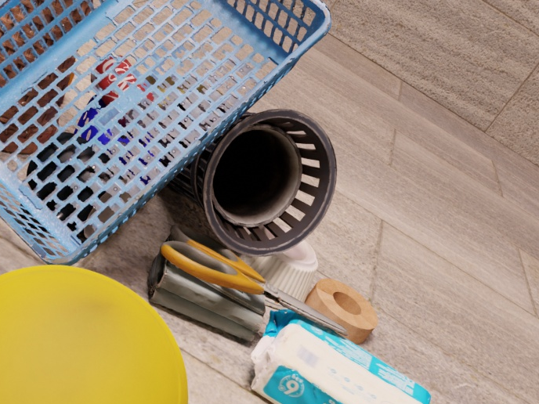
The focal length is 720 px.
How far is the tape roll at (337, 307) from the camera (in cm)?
92.6
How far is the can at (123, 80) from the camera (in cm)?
86.1
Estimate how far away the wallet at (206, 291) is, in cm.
79.9
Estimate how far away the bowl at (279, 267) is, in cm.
90.4
